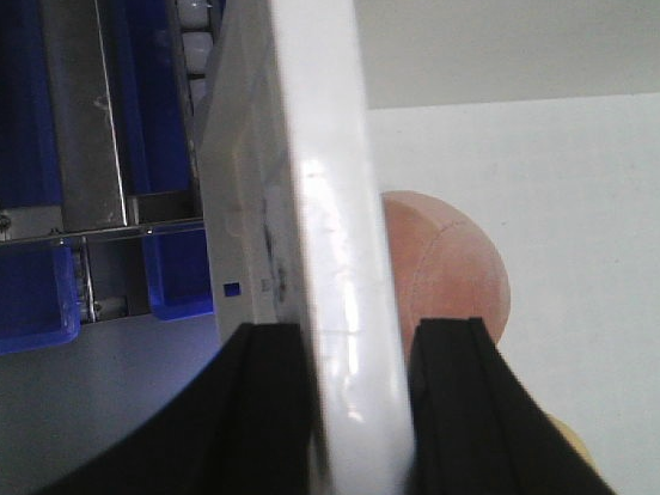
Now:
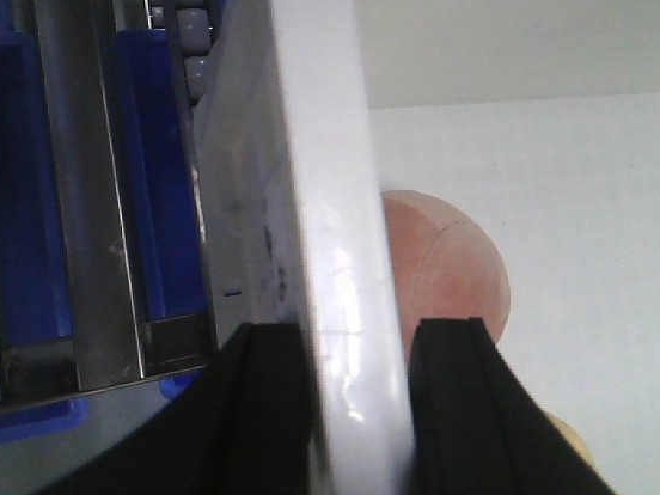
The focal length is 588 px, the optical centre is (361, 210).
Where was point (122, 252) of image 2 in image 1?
[106, 109]
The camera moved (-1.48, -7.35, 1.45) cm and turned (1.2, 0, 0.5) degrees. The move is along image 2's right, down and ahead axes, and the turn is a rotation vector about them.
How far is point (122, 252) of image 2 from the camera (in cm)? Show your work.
Same point in image 1: (106, 109)
Lens distortion: small
Corrected for the turn = (106, 109) rotated by (-1.2, 0, -0.5) degrees = (106, 124)
Disparity in y = 124 − 252 = -128 px
Pixels from centre = 124 − 210 = -86 px
Depth = (focal length × move down − pixels from centre × move ahead) / disparity = (588 × (-7.35) − (-86) × 1.45) / (-128) = (-4321.8 − (-124.7)) / (-128) = -4197.1 / (-128) = 32.8 cm
